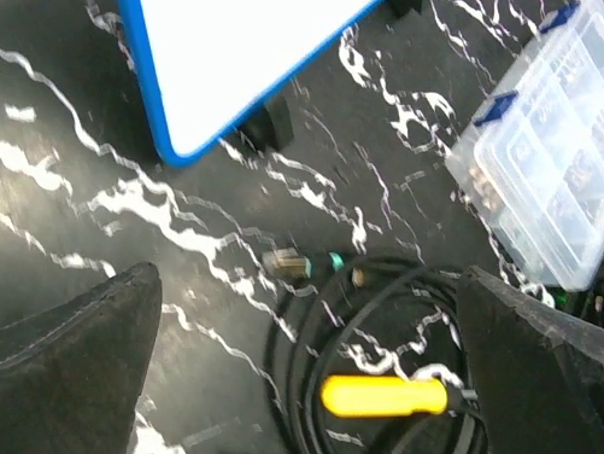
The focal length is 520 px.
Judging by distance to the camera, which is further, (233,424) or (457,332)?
(457,332)

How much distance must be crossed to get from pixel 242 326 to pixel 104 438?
16.2cm

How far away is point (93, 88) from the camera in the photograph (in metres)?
0.243

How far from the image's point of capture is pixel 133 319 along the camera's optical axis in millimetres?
128

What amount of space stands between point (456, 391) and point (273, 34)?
0.243m

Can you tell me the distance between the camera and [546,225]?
34.7 cm

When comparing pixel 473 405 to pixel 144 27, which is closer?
pixel 144 27

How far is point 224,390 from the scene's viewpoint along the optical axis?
0.267m

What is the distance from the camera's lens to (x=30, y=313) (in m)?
0.225

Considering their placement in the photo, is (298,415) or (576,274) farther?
(576,274)

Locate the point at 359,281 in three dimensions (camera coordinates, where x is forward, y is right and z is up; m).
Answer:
(0.309, 0.034, -0.032)

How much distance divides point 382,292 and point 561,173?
16.7 centimetres

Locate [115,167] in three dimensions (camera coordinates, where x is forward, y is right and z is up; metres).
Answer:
(0.246, -0.088, 0.028)

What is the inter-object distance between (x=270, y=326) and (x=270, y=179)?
8.0cm

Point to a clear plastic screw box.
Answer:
[567, 146]

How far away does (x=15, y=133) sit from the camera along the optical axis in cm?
22.6

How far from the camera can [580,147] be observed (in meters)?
0.372

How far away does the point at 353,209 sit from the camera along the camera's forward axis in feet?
1.035
